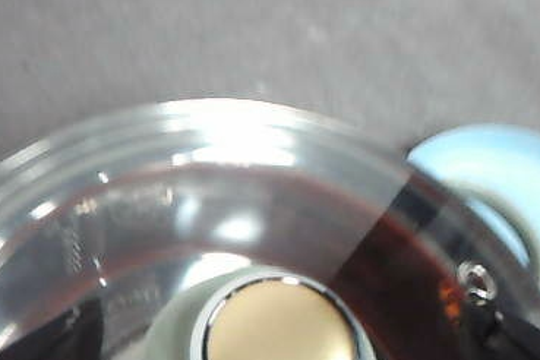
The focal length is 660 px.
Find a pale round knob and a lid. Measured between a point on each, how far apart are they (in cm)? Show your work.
Pale round knob: at (280, 343), depth: about 17.1 cm
Lid: at (179, 211), depth: about 28.6 cm
Difference across the image: about 5.3 cm
Depth difference = 28.6 - 17.1 = 11.5 cm
Distance = sqrt(difference across the image^2 + depth difference^2) = sqrt(5.3^2 + 11.5^2) = 12.7 cm
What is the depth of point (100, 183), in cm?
26.4
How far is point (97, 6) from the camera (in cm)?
46.9
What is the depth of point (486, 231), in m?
0.262
